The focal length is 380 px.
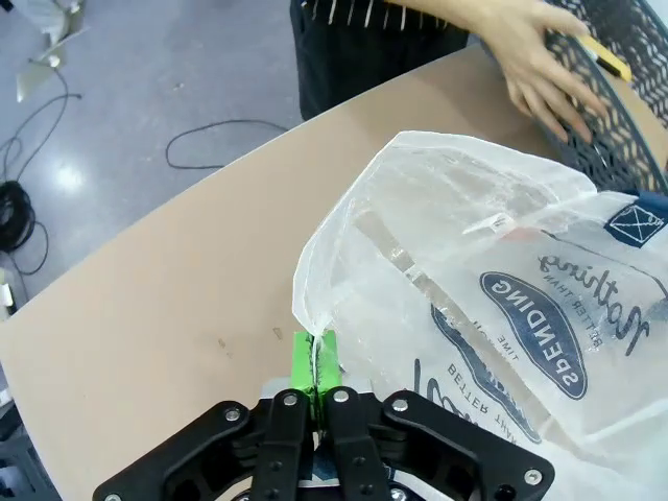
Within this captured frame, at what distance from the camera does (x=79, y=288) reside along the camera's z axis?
38.0 cm

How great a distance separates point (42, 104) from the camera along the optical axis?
4.996 ft

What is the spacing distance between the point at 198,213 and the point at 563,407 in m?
0.403

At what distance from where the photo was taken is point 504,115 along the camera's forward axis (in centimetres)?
43.1

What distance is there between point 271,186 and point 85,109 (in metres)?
1.728

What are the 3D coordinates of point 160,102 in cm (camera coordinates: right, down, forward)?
(-77.8, -68.7, 148.1)

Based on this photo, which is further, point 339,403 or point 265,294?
point 265,294

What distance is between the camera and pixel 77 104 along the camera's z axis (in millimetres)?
1505

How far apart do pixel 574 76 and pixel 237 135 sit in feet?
4.403

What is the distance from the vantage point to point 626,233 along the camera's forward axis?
19.8cm

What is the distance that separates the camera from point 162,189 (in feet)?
4.550

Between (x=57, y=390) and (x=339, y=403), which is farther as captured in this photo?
(x=57, y=390)

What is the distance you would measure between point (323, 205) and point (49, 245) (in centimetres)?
157.0

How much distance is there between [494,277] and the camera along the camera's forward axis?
0.244 meters

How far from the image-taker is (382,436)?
9.7cm

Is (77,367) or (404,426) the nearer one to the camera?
(404,426)

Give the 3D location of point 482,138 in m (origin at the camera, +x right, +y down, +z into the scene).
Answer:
(0.182, -0.143, 0.422)

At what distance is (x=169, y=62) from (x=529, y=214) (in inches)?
72.46

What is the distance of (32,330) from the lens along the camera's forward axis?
36.7cm

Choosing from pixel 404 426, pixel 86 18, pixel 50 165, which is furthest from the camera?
pixel 86 18

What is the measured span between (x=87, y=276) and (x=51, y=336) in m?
0.094

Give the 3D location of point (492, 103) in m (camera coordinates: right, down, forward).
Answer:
(0.205, -0.197, 0.434)

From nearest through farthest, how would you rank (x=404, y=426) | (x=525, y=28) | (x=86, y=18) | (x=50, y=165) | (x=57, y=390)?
(x=404, y=426) → (x=525, y=28) → (x=57, y=390) → (x=50, y=165) → (x=86, y=18)
